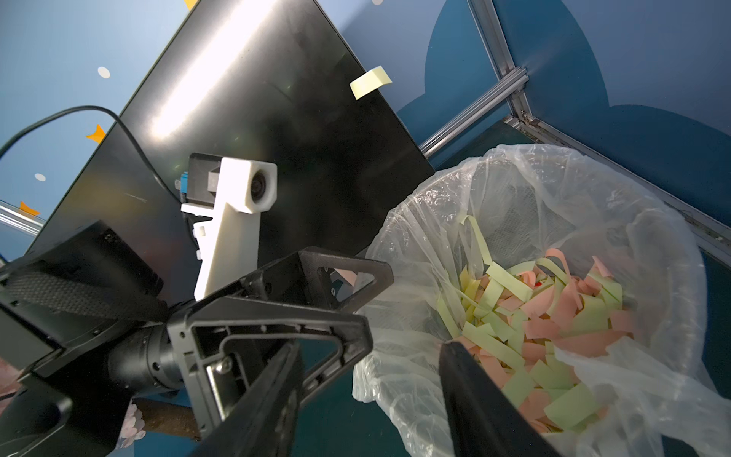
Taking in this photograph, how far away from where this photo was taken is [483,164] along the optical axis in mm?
264

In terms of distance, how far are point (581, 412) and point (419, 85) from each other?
619 mm

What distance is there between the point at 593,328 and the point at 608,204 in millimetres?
167

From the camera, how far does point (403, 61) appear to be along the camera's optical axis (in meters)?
0.60

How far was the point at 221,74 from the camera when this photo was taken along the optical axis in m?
0.29

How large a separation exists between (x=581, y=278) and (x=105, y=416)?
446mm

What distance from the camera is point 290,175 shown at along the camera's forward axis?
35.8 cm

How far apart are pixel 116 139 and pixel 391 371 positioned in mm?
410

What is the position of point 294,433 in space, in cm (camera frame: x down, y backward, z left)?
(7.1, -9.0, 2.5)

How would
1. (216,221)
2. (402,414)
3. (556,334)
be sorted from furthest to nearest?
(556,334), (402,414), (216,221)

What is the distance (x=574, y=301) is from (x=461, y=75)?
20.87 inches

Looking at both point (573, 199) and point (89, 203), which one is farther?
point (89, 203)

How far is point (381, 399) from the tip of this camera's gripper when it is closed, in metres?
0.12

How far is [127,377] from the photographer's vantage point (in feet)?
0.55

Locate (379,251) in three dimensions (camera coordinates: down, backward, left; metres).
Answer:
(0.038, -0.299, -0.016)

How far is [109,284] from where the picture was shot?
0.544 ft

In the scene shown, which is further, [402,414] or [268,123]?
[268,123]

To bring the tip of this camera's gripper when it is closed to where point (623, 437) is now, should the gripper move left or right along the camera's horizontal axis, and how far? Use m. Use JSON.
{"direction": "right", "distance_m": 0.121}

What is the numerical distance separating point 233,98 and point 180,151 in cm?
10.2

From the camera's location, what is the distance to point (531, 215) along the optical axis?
28.2 centimetres

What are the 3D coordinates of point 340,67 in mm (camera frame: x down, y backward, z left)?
(-160, -295, 29)

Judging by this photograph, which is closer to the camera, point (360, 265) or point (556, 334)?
point (360, 265)

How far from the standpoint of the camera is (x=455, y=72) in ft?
2.04

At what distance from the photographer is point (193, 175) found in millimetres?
180

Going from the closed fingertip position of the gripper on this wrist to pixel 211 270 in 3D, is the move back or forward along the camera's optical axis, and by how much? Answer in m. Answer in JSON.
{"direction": "forward", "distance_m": 0.058}

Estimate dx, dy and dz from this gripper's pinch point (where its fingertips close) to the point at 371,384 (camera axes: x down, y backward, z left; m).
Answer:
(0.075, -0.110, -0.004)

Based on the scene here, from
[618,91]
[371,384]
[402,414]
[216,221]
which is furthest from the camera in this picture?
[618,91]
